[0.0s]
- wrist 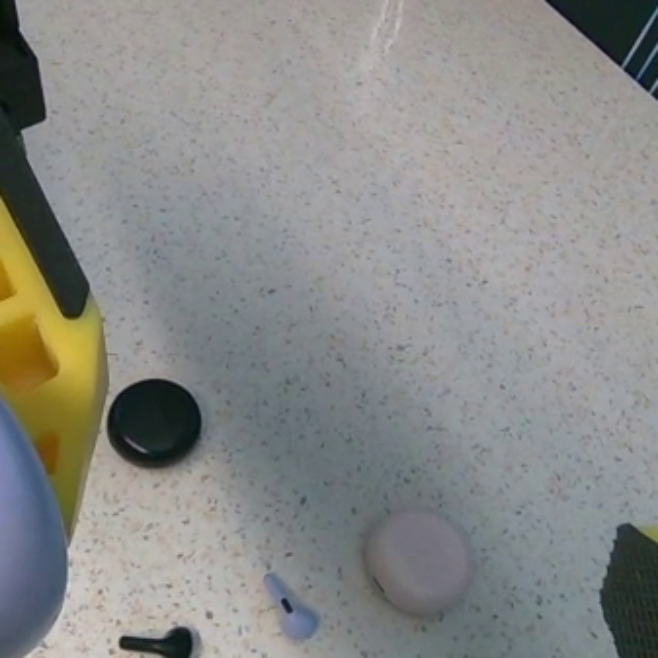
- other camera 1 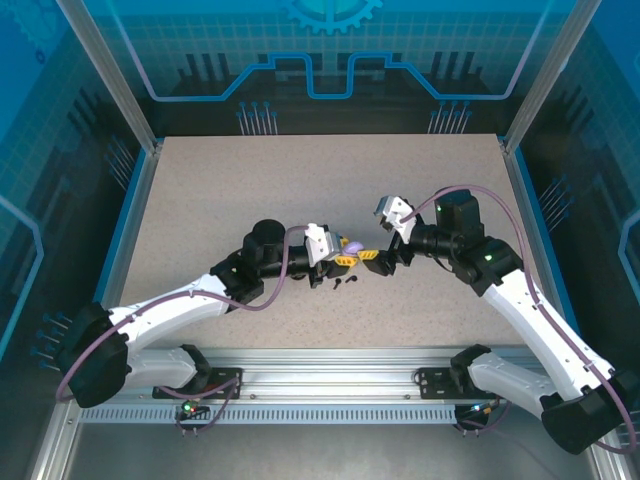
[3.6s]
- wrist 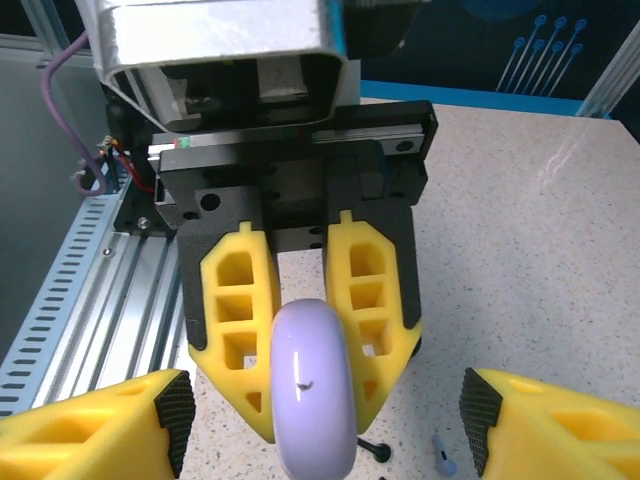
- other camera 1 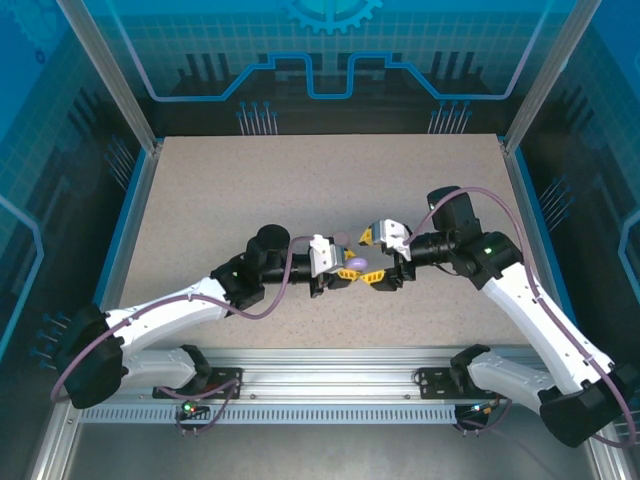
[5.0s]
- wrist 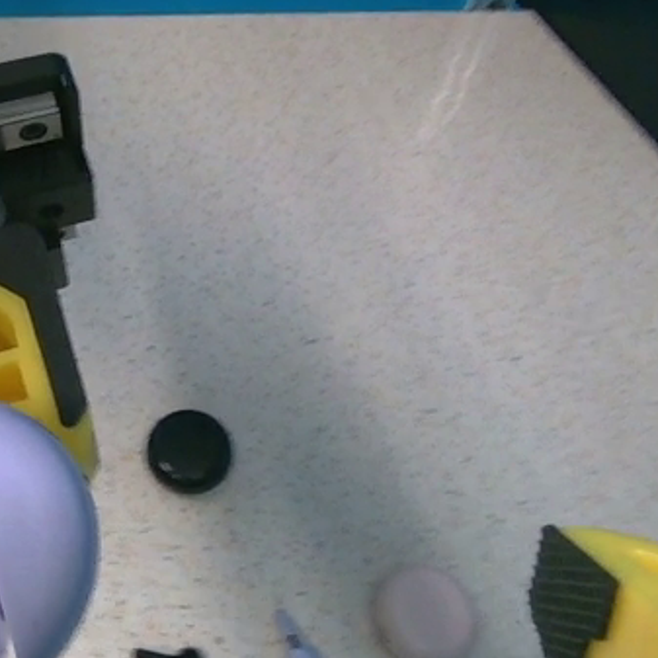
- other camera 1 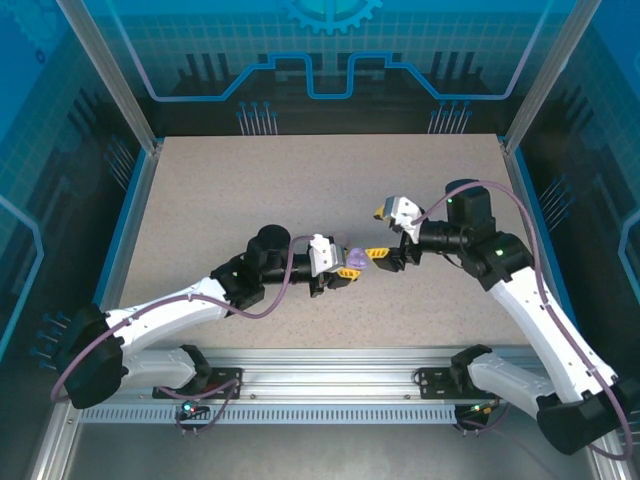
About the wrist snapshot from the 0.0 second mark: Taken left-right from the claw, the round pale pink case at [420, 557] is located 0.085 m to the right.
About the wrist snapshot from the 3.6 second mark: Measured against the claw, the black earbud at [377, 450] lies right.
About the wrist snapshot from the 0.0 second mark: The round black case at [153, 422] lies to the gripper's left.
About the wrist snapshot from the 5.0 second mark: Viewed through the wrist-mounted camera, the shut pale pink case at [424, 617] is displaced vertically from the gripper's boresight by 0.241 m down.
